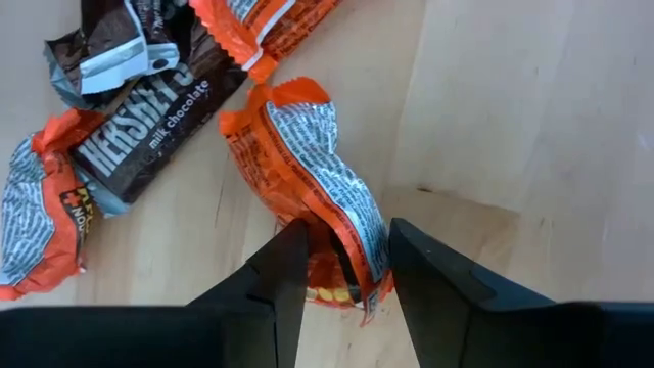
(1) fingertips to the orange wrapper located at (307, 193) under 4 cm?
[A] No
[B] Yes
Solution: [B]
